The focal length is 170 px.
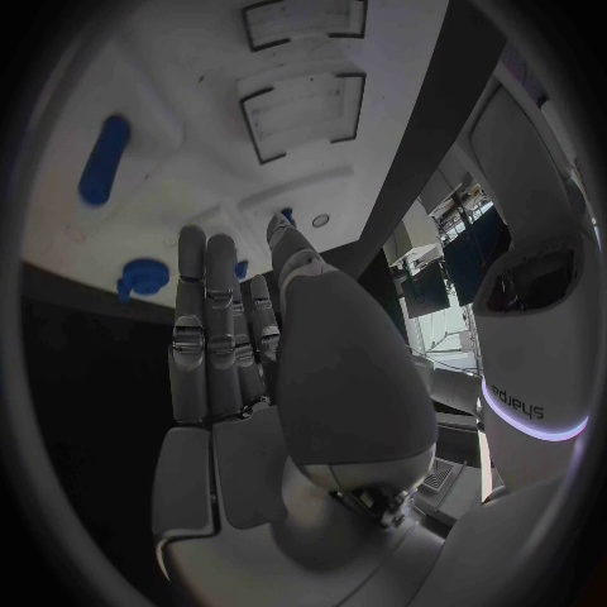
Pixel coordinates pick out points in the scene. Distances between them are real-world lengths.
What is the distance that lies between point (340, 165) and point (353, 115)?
5.8 cm

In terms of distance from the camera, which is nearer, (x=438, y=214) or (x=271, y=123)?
(x=271, y=123)

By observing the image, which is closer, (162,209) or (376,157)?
(162,209)

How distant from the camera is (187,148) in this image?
0.075 metres

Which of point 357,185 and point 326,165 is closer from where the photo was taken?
point 326,165

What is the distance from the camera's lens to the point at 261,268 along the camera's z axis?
0.267 meters

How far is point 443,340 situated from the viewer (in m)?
2.976

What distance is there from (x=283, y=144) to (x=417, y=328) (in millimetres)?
4165

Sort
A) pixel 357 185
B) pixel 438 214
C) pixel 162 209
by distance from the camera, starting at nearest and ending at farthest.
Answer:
pixel 162 209
pixel 357 185
pixel 438 214

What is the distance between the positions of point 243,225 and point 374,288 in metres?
1.379

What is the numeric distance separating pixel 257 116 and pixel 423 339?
434.4 cm

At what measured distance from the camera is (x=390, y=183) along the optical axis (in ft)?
0.584

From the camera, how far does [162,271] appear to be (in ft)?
0.535

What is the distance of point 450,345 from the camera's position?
2.779 m

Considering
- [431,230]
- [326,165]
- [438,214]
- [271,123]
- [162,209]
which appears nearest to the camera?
[271,123]

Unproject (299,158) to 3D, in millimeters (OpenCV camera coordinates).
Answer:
(-1, -93, 119)

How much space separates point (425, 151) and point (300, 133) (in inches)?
6.35

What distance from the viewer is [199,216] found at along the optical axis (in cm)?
13.1

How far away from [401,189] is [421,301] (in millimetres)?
1649

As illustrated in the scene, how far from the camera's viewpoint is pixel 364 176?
0.154m

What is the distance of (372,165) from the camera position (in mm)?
142

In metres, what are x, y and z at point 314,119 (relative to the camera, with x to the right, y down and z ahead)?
(0.008, -0.085, 0.077)

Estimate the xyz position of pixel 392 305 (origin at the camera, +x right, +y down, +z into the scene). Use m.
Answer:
(0.808, 0.021, 1.353)
